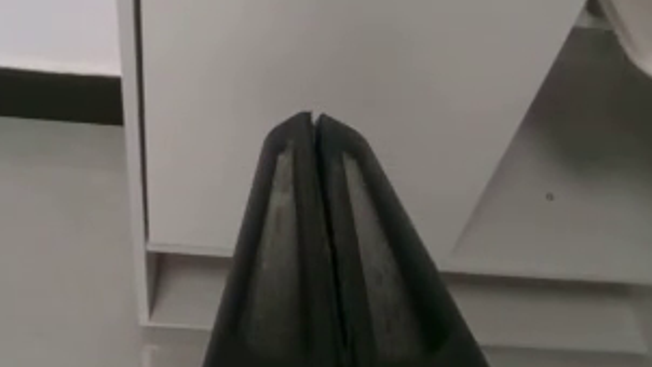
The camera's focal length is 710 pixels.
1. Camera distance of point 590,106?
~77.7cm
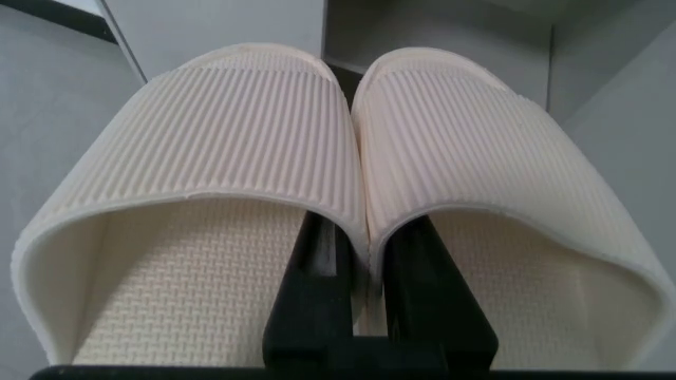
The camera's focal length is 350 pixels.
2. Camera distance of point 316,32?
~32.9cm
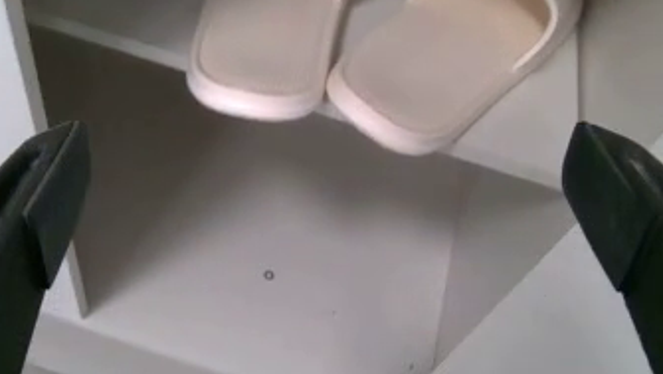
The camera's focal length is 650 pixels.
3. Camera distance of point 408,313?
~56.9cm
